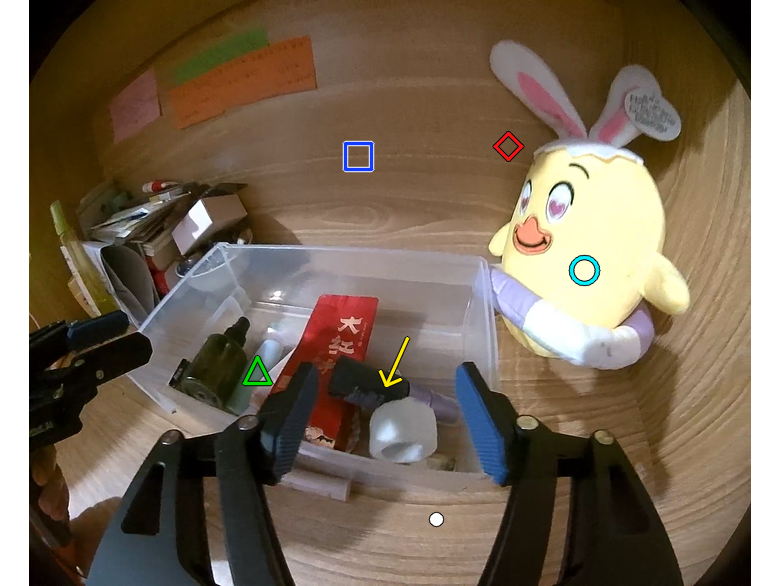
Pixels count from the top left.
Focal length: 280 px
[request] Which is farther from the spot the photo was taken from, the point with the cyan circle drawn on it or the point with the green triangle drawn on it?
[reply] the point with the green triangle drawn on it
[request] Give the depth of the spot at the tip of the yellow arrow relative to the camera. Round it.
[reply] 6 inches
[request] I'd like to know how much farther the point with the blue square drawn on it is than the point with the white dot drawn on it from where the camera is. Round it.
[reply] 5 inches
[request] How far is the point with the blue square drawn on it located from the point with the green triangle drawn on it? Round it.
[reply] 9 inches
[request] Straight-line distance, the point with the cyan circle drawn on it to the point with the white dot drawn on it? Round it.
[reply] 7 inches
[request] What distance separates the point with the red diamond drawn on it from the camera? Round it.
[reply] 9 inches
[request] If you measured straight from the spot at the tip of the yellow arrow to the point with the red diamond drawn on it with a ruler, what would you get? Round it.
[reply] 10 inches
